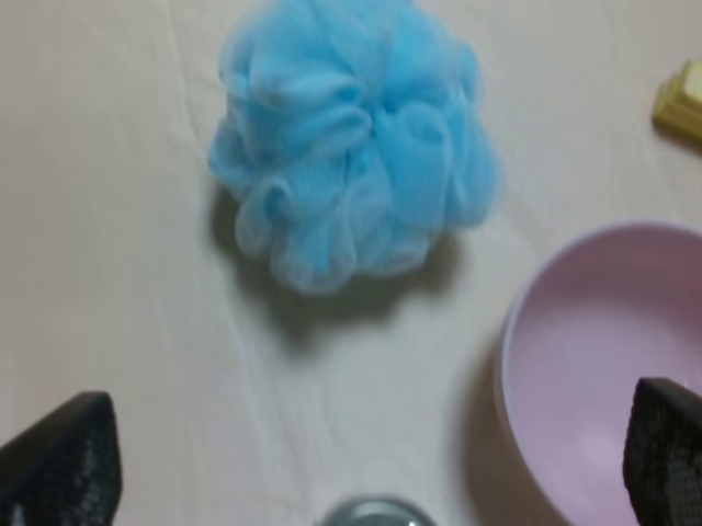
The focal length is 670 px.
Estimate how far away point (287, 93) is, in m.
0.254
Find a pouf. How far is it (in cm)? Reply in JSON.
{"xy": [351, 136], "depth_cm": 26.6}
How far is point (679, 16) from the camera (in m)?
0.421
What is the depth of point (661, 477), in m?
0.104
